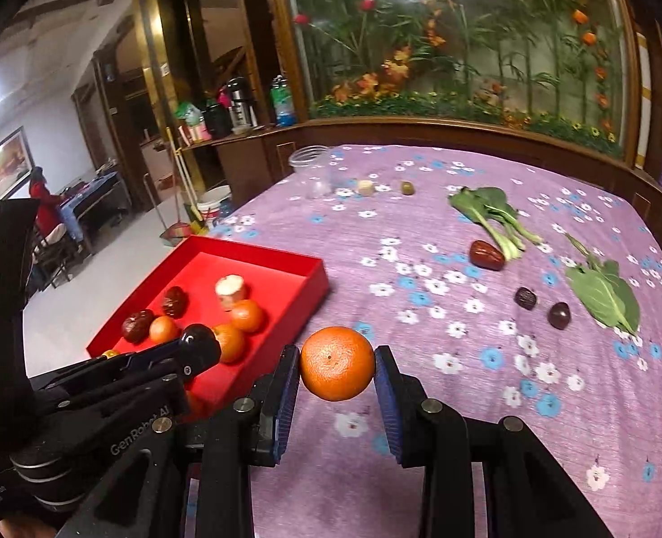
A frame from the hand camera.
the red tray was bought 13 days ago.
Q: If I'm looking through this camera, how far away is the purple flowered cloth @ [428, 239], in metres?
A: 0.354
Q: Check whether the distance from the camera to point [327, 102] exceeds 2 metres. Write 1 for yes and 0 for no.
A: 0
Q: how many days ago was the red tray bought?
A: 13 days ago
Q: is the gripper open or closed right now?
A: closed around an orange fruit
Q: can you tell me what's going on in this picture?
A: a black gripper is holding an orange fruit over a table with a purple flowered cloth, with a red tray of fruit on the left and some leafy greens and small dark items on the right.
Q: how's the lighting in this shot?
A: bright enough to see clearly
